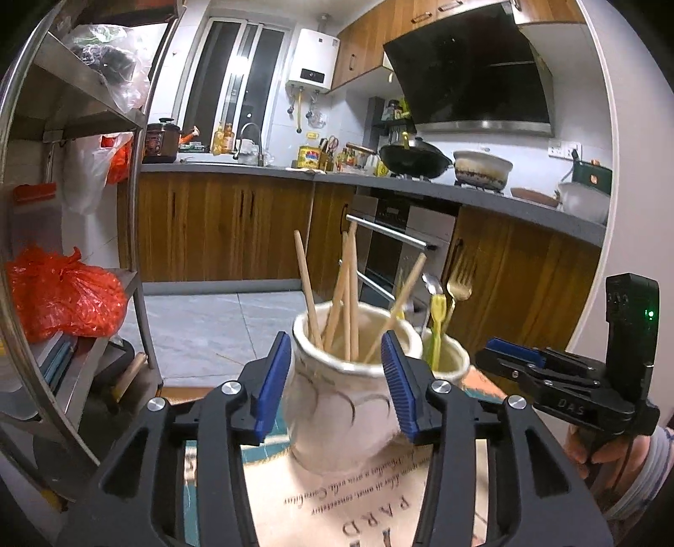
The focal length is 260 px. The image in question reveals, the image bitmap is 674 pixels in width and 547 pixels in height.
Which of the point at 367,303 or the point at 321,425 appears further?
the point at 367,303

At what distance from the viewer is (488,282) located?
573 mm

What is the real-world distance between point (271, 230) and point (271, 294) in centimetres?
41.5

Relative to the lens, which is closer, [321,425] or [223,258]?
[321,425]

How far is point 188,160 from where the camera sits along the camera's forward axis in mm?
1552

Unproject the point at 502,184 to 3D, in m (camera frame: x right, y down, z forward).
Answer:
(0.623, -0.337, 0.764)

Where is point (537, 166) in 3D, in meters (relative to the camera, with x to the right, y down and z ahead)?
(0.897, -0.480, 0.798)

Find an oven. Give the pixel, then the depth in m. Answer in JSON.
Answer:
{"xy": [396, 236], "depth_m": 0.820}

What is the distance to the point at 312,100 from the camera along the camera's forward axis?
5.722ft

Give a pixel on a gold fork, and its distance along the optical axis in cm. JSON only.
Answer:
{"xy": [459, 282], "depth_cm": 27.0}

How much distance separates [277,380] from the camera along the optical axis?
9.3cm

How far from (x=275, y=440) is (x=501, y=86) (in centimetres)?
137.6

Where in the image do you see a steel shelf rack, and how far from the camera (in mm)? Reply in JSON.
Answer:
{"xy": [135, 211], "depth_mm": 530}

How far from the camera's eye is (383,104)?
1.666 m

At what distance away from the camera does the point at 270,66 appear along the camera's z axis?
1612 millimetres

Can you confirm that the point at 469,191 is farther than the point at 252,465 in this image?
Yes

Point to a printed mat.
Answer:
(337,505)

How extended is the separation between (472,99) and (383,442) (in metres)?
1.400

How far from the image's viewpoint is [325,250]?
55.77 inches

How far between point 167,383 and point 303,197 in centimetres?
124.7

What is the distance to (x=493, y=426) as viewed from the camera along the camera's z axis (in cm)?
6.2

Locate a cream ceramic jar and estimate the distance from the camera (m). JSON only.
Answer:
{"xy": [337, 404], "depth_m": 0.136}
